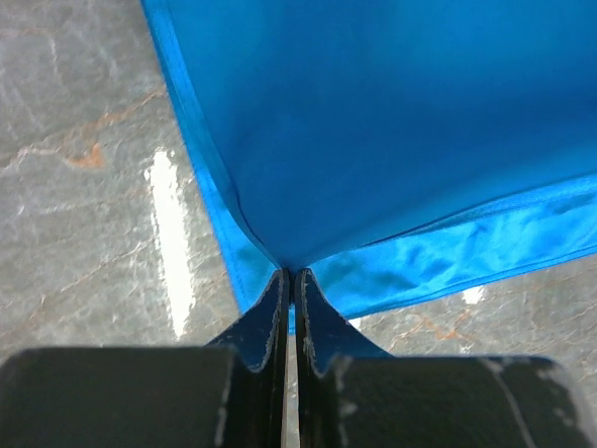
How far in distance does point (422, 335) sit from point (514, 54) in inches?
7.30

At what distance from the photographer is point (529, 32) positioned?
0.216 meters

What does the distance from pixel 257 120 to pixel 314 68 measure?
0.134 feet

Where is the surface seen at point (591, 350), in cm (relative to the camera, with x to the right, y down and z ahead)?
(23.3, 10.0, 31.1)

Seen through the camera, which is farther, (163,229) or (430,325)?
(430,325)

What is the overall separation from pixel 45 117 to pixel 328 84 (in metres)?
0.146

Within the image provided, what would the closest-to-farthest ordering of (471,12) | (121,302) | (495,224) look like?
(471,12)
(121,302)
(495,224)

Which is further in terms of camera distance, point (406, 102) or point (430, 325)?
point (430, 325)

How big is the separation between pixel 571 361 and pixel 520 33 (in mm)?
252

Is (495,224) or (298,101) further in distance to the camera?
(495,224)

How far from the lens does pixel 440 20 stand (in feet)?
0.685

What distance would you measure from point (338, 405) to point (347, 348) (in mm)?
48

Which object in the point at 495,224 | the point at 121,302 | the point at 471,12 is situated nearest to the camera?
the point at 471,12

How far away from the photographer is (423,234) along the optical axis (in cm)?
25.4

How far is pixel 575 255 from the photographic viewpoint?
28.0cm

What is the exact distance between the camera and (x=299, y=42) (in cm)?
20.4

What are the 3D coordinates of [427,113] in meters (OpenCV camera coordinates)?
(0.072, -0.061, 0.220)

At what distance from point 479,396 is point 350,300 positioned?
23.2 centimetres

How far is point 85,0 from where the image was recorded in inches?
7.40

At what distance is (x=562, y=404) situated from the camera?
0.103 feet

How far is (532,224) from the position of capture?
0.873ft

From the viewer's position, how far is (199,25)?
197 mm

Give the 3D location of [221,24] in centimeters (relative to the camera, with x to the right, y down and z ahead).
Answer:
(-3.8, -10.0, 19.8)
